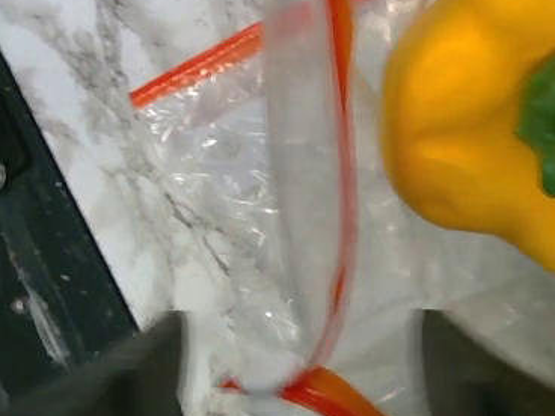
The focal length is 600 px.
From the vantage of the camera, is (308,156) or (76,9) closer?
(308,156)

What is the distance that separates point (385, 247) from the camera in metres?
0.354

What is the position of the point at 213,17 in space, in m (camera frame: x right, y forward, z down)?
(-0.041, 0.402, -0.125)

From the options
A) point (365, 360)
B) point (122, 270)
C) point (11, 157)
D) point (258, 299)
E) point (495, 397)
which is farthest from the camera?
point (11, 157)

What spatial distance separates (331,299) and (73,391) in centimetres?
28.0

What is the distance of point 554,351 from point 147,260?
267 millimetres

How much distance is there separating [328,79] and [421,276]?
0.439 ft

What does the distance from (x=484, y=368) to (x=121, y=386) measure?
60 millimetres

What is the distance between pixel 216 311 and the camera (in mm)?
395

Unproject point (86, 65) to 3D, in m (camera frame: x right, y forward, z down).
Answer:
(-0.134, 0.438, -0.100)

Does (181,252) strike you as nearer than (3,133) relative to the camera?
Yes

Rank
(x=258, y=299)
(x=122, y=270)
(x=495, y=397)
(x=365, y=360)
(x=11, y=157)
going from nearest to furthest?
(x=495, y=397) < (x=365, y=360) < (x=258, y=299) < (x=122, y=270) < (x=11, y=157)

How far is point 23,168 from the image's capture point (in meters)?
0.453

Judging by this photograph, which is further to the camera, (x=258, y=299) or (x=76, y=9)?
(x=76, y=9)

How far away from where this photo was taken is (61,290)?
441 mm

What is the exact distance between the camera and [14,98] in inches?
18.17

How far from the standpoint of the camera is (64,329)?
43.8 cm

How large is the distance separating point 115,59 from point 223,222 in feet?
0.462

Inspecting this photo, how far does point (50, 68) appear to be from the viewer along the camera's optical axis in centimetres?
45.0

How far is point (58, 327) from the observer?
0.440 meters

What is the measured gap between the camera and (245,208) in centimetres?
39.0

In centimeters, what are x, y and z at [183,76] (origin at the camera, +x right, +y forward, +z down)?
(-6.2, 41.0, -8.8)

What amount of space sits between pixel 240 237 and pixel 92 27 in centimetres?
18.6
